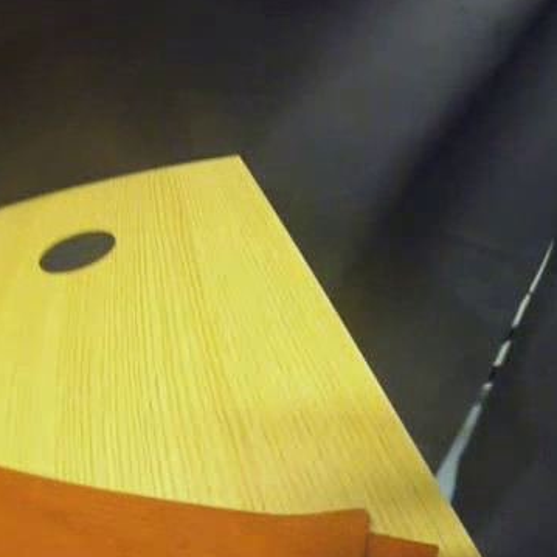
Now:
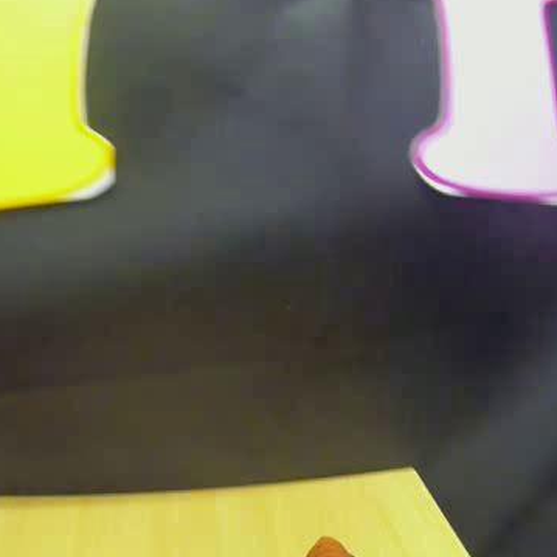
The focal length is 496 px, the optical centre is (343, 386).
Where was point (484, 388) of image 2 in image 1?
[303, 41]
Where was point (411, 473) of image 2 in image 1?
[236, 163]
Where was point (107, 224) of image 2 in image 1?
out of view
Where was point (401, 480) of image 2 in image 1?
[221, 174]
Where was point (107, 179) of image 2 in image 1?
out of view
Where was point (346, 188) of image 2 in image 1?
out of view
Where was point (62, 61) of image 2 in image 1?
out of view
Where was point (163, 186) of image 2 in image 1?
out of view
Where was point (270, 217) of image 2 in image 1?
out of view
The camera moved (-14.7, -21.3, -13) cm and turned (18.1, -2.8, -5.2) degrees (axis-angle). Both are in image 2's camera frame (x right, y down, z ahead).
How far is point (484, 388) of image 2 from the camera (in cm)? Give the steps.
Match in image 1: (303, 41)
Lens distortion: too large to triangulate
Depth ~ 53.2 cm
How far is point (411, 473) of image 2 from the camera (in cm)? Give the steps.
Match in image 1: (236, 163)
Lens distortion: too large to triangulate
Depth ~ 58.7 cm
